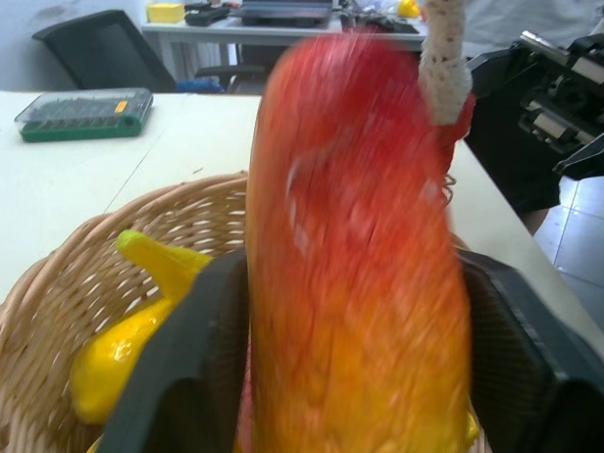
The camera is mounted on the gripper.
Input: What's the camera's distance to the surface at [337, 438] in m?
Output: about 0.060 m
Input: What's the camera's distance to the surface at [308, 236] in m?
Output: about 0.070 m
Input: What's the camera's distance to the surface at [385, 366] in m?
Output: about 0.062 m
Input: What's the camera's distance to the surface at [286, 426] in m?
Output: about 0.064 m
